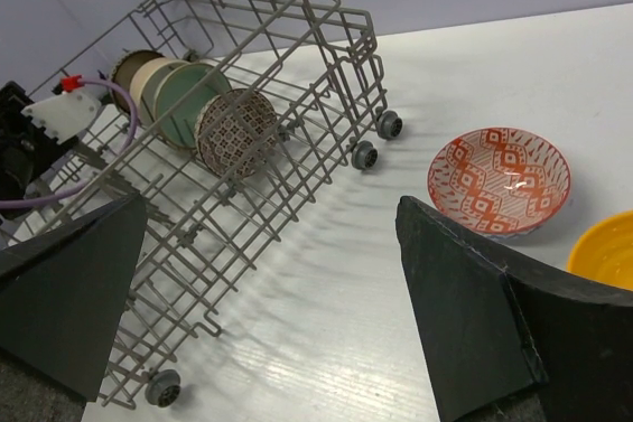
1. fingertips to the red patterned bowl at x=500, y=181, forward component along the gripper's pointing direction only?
Close to 0.179 m.
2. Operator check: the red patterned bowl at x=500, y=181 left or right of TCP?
Should be right.
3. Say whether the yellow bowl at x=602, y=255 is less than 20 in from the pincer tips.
yes
